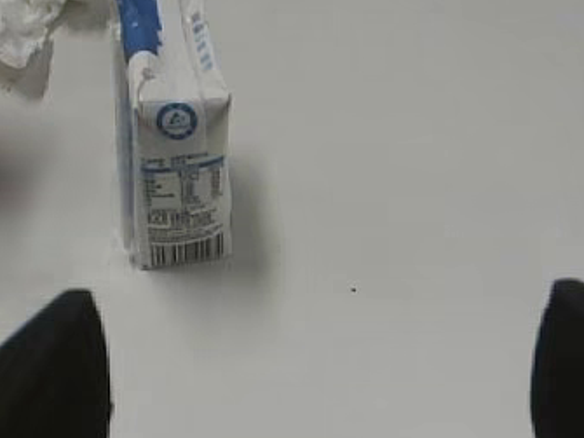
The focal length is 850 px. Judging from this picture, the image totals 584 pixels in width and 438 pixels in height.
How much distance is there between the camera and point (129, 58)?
29.7 cm

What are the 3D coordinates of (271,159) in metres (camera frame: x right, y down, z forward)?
(-0.010, -0.028, 0.407)

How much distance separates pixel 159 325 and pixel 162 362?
1.6 cm

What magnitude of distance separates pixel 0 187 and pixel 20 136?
0.030 m

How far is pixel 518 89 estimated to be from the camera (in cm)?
44.9

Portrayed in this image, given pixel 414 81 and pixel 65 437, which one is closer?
pixel 65 437

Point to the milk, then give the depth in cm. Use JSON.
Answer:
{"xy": [178, 138], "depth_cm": 29.8}

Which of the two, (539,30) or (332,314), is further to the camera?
(539,30)

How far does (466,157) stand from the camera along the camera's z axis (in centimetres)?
41.8

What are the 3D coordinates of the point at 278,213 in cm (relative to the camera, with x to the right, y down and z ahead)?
(-0.6, -0.2, 38.9)

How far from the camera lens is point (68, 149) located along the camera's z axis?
40.1cm

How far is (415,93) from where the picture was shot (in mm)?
441

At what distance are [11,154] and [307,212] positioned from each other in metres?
0.137

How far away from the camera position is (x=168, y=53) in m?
0.303

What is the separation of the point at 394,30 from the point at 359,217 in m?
0.131

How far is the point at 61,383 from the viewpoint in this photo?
10.4 cm

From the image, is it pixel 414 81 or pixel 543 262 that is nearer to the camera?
pixel 543 262

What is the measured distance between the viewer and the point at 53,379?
10.0 centimetres
